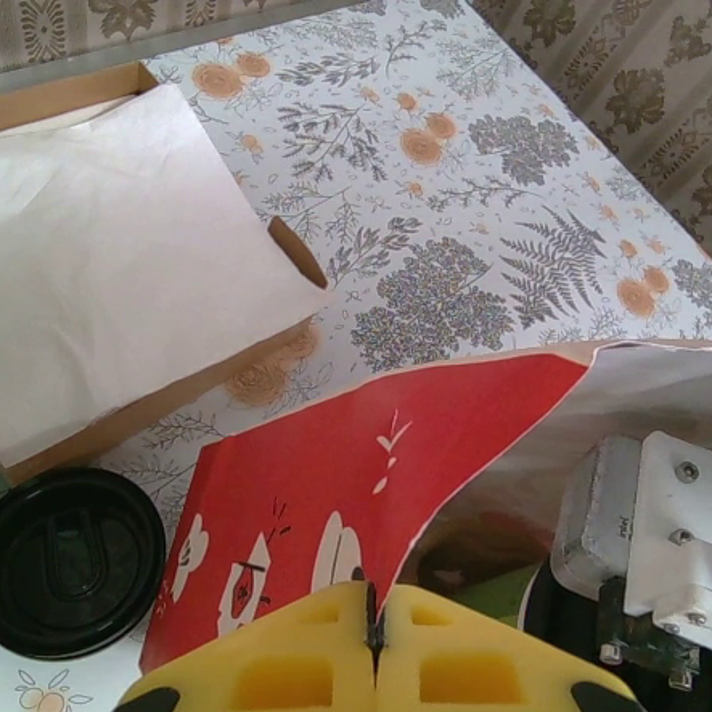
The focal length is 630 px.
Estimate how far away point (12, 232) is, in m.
0.35
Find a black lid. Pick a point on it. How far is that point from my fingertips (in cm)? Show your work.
Where the fingertips would meet: pixel (374, 615), depth ≈ 9.4 cm
Black lid: pixel (65, 555), depth ≈ 30.9 cm
Forward = object depth - fingertip depth = 30.9 - 9.4 = 21.5 cm
Right of the fingertips ≈ -15.0 cm
Down from the fingertips ≈ 4.9 cm
Total distance = sqrt(forward^2 + right^2 + down^2) = sqrt(21.5^2 + (-15.0)^2 + 4.9^2) = 26.7 cm
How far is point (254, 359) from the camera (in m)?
0.40
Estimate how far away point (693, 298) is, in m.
0.60
